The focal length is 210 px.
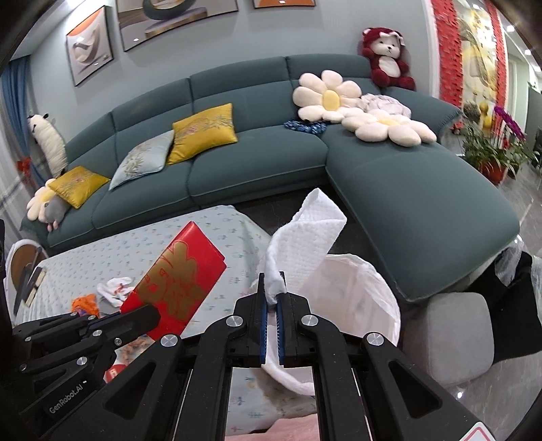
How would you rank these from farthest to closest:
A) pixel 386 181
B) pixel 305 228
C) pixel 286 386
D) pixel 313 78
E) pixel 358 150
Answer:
pixel 313 78
pixel 358 150
pixel 386 181
pixel 286 386
pixel 305 228

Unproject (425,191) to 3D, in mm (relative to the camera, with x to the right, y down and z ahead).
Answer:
(501, -120, 550)

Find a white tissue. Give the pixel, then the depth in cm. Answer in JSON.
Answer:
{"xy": [305, 233], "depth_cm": 13.8}

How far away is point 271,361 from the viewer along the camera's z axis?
25.7cm

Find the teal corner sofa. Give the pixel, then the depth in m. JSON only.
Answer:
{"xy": [271, 159], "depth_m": 0.940}

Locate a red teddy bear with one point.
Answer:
[388, 57]

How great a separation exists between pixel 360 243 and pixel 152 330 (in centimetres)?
100.2

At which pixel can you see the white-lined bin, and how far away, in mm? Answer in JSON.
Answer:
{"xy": [356, 295], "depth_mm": 381}

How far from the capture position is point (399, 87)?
46.13 inches

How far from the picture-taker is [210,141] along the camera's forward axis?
1.035 metres

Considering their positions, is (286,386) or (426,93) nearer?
(286,386)

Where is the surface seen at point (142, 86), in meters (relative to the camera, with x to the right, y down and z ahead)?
(-1.027, -1.117, 1.138)

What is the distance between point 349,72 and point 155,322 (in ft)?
5.855

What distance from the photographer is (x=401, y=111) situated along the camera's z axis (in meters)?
1.035

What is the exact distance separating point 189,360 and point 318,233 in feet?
0.363

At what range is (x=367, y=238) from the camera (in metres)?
0.638

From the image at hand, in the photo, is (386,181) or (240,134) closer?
(386,181)

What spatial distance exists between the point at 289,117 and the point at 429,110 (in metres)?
0.968

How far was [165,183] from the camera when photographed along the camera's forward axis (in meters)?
0.949

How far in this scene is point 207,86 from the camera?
119.4cm

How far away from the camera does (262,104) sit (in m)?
1.243
